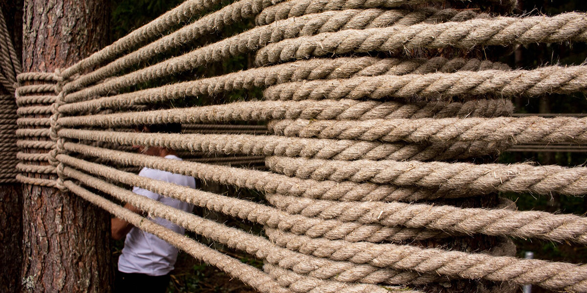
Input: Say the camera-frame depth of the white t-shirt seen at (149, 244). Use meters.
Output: 2.385 m
